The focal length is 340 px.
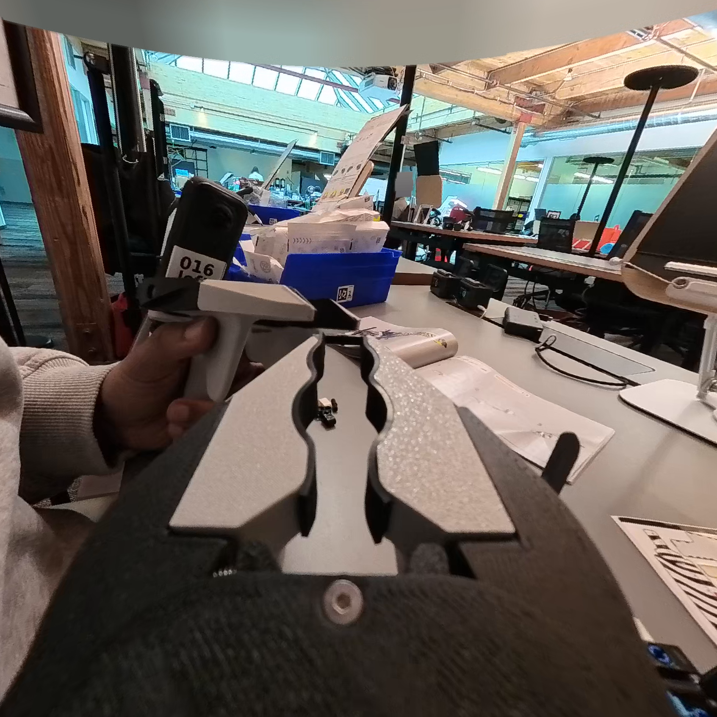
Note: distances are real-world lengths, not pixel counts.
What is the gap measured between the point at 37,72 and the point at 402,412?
1983 millimetres

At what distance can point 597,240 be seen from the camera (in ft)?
9.540

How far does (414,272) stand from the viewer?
932mm

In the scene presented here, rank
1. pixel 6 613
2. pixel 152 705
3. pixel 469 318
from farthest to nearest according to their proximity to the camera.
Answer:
pixel 469 318, pixel 6 613, pixel 152 705

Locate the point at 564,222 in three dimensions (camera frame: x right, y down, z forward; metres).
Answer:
(2.197, -1.445, 3.780)

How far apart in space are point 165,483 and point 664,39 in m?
6.588

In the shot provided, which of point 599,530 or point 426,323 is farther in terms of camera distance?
point 426,323

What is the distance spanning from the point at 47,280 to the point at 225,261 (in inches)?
146.79

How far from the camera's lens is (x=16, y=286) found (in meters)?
2.640

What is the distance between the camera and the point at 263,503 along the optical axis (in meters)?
0.066

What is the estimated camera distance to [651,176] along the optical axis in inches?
206.13

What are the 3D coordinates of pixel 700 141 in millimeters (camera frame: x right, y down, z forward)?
(4756, -3016, 5038)

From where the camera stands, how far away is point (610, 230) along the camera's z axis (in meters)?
3.854

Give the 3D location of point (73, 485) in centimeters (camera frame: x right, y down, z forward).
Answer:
(-20.0, 8.9, 22.9)

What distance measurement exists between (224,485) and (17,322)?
2310 mm

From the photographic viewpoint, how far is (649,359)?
58.6 centimetres

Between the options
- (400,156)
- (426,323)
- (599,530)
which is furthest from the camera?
(400,156)

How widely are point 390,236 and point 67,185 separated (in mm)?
2503

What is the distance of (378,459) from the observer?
7.8 cm

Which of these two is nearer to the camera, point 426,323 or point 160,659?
point 160,659

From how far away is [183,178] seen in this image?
445.2cm

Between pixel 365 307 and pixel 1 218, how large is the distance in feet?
20.933

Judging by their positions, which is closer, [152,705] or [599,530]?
[152,705]
